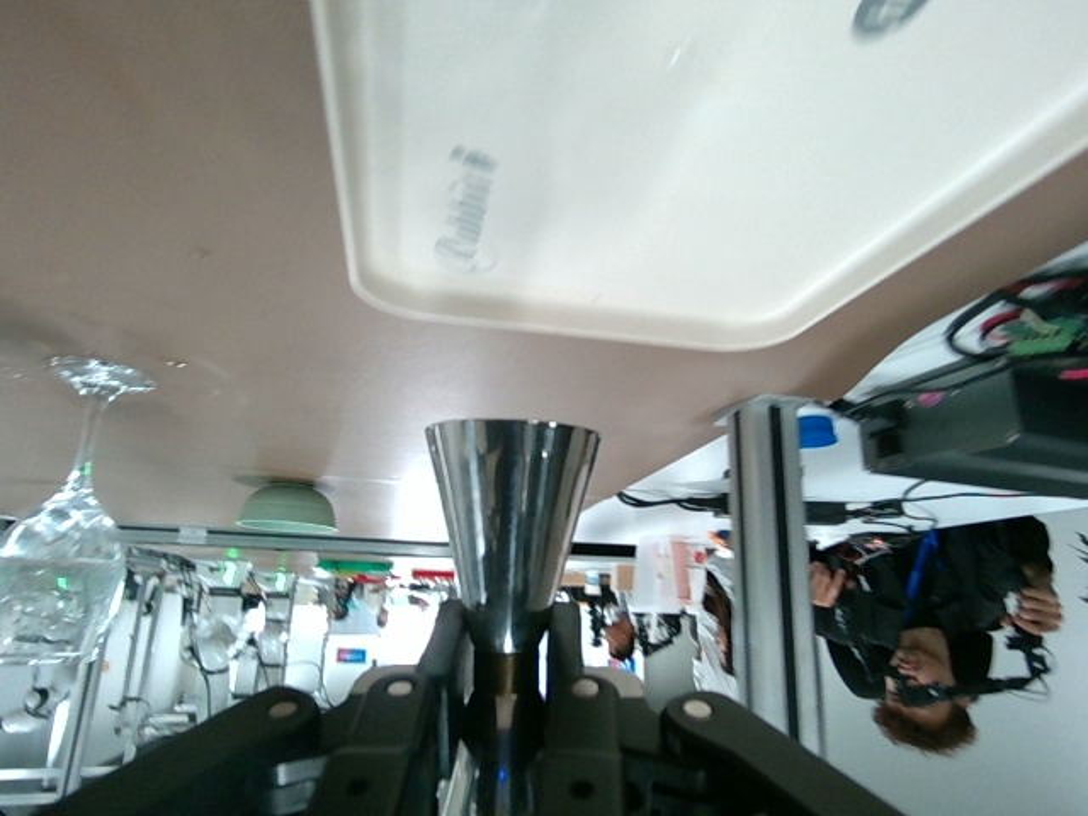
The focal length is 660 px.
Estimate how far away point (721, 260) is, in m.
0.29
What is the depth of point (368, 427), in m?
0.60
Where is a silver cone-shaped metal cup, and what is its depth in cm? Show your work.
Position in the image: (512, 475)
Edges: (512, 420), (512, 653)
Size in the image = 653 − 420 = 233 px
Real size ≈ 5.0 cm
Distance from the camera = focal length × real size ÷ size in the image = 660 × 5.0 ÷ 233 = 14.2 cm
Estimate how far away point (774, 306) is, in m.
0.33
